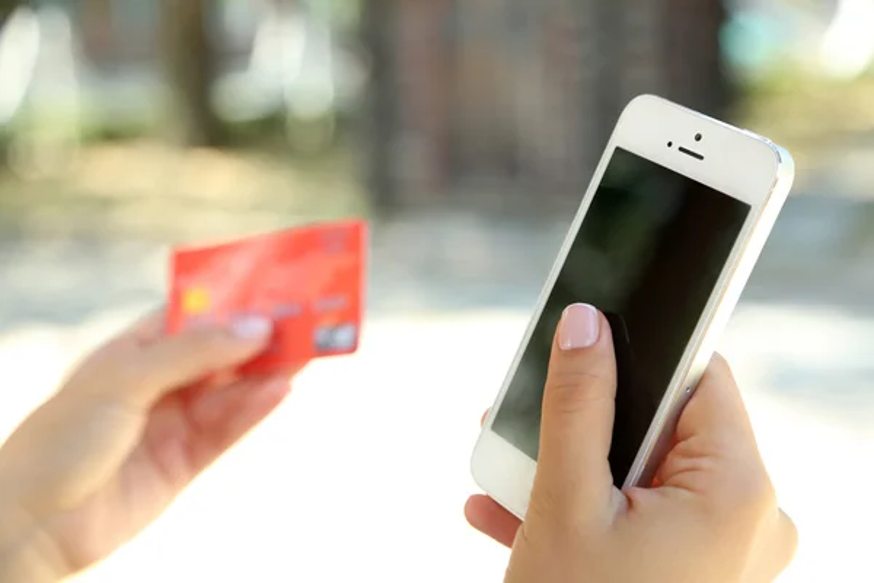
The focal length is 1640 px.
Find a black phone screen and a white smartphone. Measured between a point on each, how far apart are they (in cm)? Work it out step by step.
Black phone screen: at (635, 292), depth ≈ 45.9 cm
White smartphone: at (644, 284), depth ≈ 45.7 cm
Gap in the image plane ≈ 0.3 cm
Depth gap = 45.9 - 45.7 = 0.2 cm
Distance = sqrt(gap in the image plane^2 + depth gap^2) = sqrt(0.3^2 + 0.2^2) = 0.4 cm
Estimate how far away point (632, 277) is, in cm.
46.1
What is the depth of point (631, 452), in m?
0.444
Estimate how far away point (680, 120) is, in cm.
47.1
